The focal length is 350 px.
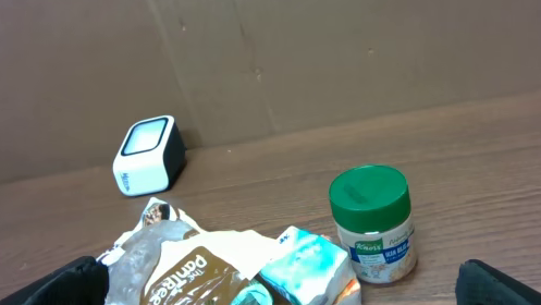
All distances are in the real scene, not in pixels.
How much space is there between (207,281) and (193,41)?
434 mm

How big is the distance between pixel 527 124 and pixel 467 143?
85 mm

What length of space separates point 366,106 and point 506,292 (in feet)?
1.78

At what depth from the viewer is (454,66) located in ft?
1.74

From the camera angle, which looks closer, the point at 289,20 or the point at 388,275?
the point at 388,275

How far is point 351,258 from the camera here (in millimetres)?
296

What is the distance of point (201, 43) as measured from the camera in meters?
0.60

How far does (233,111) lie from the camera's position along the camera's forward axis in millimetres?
652

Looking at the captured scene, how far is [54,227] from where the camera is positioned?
57.4 centimetres

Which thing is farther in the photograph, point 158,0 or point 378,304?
point 158,0

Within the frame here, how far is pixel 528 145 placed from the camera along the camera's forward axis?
40.5cm

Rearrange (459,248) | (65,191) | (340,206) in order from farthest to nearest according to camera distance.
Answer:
(65,191)
(459,248)
(340,206)

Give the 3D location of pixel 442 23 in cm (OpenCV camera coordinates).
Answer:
(25.5, -19.1, 50.4)

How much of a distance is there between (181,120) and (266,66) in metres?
0.20

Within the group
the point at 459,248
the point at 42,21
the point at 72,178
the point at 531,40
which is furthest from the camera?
the point at 72,178

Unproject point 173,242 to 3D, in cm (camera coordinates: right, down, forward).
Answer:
(-9.5, 8.9, 35.5)

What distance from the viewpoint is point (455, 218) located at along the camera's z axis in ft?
1.11

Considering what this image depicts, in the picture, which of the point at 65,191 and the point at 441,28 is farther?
the point at 65,191

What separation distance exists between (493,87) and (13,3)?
32.72 inches

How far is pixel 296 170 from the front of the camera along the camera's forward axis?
51.6cm

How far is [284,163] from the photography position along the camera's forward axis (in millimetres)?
544

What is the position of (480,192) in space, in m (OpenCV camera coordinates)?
(0.222, 0.042, 0.361)

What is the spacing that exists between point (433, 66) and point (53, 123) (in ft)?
2.47
